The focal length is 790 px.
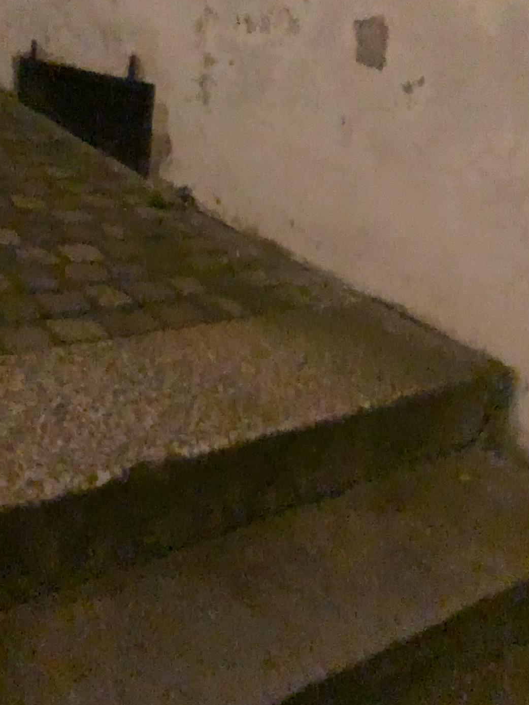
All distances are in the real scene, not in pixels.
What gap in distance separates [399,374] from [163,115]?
1165 mm

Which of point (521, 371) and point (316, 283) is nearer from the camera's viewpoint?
point (521, 371)

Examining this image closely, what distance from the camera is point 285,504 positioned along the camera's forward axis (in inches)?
50.4

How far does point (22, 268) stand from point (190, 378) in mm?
489

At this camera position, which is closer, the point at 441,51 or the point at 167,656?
the point at 167,656

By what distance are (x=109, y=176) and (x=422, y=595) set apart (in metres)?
1.50

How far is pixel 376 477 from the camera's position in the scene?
4.63 feet

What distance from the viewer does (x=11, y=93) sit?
111 inches

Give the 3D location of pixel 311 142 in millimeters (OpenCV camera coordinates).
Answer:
(107, -474, 1802)

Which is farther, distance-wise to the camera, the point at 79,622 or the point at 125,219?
the point at 125,219

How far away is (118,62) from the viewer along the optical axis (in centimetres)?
231

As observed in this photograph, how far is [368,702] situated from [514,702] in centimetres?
24

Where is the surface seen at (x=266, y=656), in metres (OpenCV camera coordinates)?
(0.00, 0.38, 1.00)

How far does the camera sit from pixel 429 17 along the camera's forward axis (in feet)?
4.98

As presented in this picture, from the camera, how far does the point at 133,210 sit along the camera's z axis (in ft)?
6.56

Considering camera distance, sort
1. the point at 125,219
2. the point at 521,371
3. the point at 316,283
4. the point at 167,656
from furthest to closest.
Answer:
the point at 125,219 → the point at 316,283 → the point at 521,371 → the point at 167,656

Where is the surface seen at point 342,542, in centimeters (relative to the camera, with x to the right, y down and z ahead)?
(12, 30, 125)

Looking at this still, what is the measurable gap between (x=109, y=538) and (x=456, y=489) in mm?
674

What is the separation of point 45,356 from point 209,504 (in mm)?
365

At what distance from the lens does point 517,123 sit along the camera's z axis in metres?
1.42

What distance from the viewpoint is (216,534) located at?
1.20 metres

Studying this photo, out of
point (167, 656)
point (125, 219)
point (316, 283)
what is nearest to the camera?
point (167, 656)

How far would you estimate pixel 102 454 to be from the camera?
1.06 metres
